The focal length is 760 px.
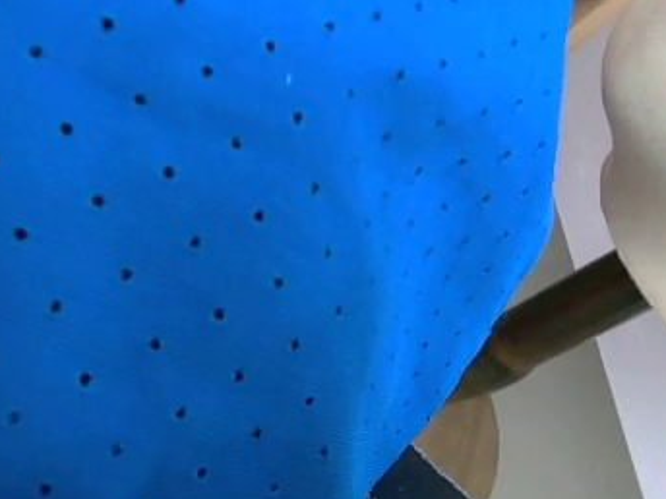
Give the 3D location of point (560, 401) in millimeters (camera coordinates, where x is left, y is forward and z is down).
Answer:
(-159, 522, 106)

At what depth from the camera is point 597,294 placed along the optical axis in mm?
302

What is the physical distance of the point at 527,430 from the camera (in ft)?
1.603

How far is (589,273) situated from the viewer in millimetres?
307

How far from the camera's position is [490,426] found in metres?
0.440

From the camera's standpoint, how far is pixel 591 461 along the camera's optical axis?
0.511m

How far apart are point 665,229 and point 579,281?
0.086 m

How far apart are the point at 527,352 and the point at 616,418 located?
0.859 ft

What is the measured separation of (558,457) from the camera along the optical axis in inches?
19.46

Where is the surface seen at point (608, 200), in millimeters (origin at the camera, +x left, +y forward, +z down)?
(-92, 250, -16)

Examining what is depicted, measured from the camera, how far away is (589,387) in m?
0.547

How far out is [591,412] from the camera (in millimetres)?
535

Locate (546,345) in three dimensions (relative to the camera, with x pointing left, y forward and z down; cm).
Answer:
(-9.3, 32.7, 4.2)

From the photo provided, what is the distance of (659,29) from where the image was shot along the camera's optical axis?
0.194 meters
